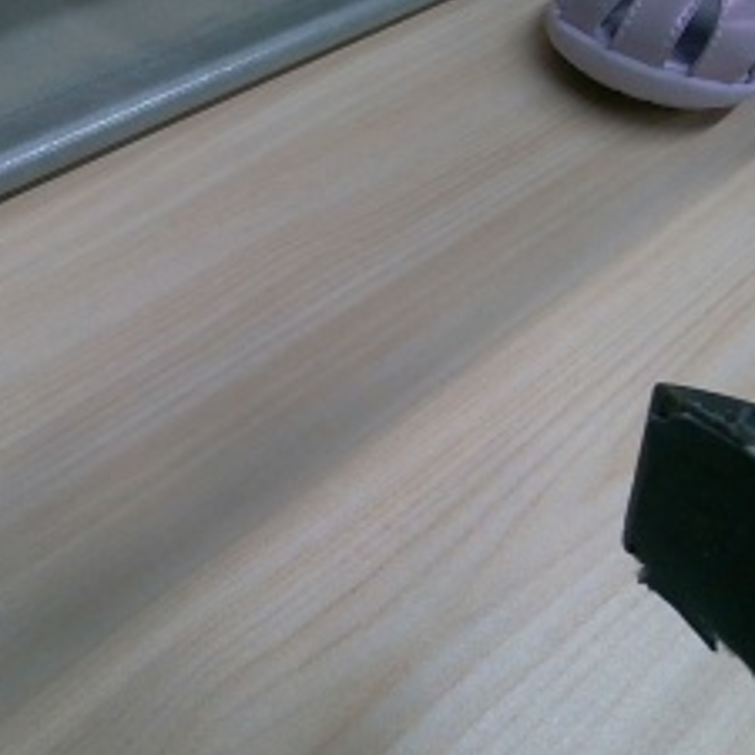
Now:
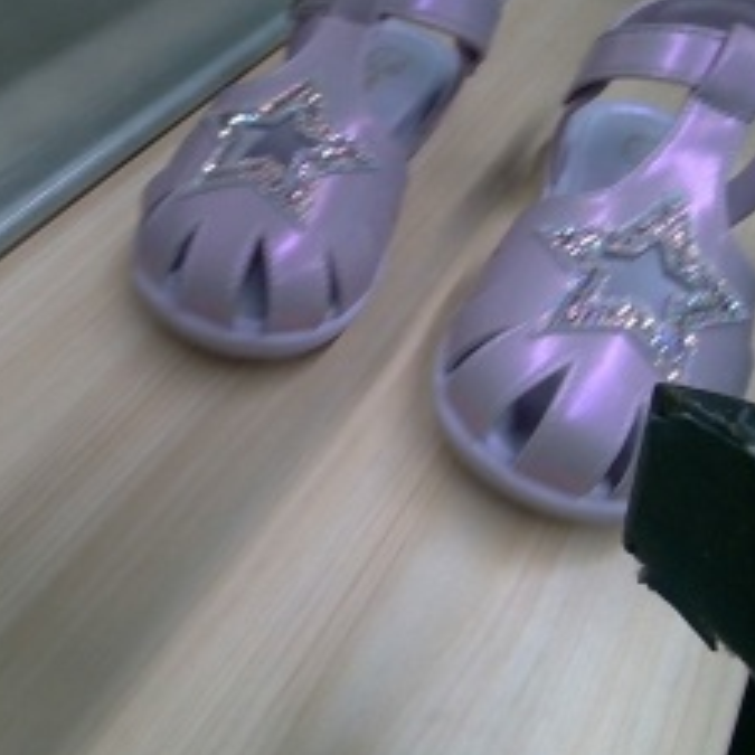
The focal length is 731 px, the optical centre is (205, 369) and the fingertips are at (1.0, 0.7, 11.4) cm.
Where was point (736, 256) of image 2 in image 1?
out of view
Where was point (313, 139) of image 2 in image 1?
out of view
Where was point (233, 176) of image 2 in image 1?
out of view
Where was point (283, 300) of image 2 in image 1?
[720, 45]
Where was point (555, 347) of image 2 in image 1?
out of view
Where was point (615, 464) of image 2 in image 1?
out of view
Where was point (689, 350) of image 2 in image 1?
out of view
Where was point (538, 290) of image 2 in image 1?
out of view
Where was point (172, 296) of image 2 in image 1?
[603, 41]
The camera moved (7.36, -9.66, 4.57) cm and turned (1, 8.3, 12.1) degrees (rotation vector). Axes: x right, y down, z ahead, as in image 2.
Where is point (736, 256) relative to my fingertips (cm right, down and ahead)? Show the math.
Same point in image 1: out of view, so can't triangulate
Depth by eye ≈ 16.5 cm
Right of the camera = (x - centre x) * depth / focal length = (736 - 205) * 16.5 / 731 = 12.0 cm
Down from the camera = (y - centre y) * depth / focal length = (256 - 369) * 16.5 / 731 = -2.6 cm
From the fingertips = (right, down, depth) - fingertips = (12.0, -2.6, 16.5) - (1.0, 0.7, 11.4) = (11.0, -3.3, 5.1) cm
Is that point where the fingertips would close? no
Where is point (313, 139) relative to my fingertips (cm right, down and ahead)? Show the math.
Same point in image 1: out of view, so can't triangulate
Depth by eye ≈ 18.6 cm
Right of the camera = (x - centre x) * depth / focal length = (313 - 205) * 18.6 / 731 = 2.7 cm
Down from the camera = (y - centre y) * depth / focal length = (139 - 369) * 18.6 / 731 = -5.9 cm
From the fingertips = (right, down, depth) - fingertips = (2.7, -5.9, 18.6) - (1.0, 0.7, 11.4) = (1.7, -6.6, 7.2) cm
Is that point where the fingertips would close? no
